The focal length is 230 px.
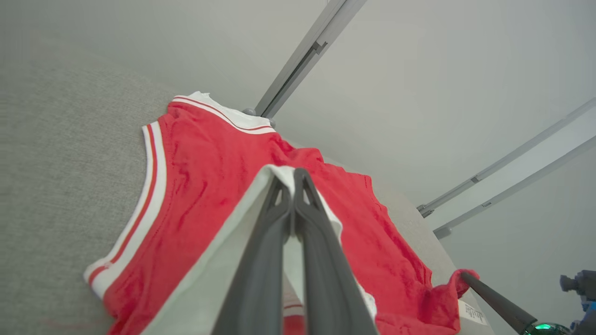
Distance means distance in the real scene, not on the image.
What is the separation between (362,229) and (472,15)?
0.640m

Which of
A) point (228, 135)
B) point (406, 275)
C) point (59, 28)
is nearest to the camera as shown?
point (228, 135)

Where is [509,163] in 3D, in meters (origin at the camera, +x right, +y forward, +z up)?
(0.934, 0.971, -0.002)

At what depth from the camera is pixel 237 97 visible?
627mm

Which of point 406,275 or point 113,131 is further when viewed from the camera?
point 406,275

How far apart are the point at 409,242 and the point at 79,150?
49.0 cm

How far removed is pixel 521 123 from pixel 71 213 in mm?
1272

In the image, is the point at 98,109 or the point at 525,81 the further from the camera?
the point at 525,81

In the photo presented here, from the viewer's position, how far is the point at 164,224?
170 millimetres

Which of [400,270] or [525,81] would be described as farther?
[525,81]

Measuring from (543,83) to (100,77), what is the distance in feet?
3.890

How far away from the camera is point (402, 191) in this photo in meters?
1.084

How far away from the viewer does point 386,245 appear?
33.4cm

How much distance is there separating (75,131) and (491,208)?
4.576 ft

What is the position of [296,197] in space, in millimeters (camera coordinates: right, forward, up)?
(0, 86, -13)

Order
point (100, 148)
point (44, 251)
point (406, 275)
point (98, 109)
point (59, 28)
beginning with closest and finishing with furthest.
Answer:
point (44, 251), point (100, 148), point (98, 109), point (406, 275), point (59, 28)

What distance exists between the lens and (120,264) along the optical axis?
0.140 metres

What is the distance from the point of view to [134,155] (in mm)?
198

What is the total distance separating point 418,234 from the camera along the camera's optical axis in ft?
1.642

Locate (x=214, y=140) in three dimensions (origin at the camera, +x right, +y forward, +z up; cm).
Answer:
(-9.8, 27.1, 2.6)

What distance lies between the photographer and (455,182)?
3.614 ft

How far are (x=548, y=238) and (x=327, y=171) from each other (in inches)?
44.71

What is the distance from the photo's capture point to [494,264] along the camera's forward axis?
1001 mm
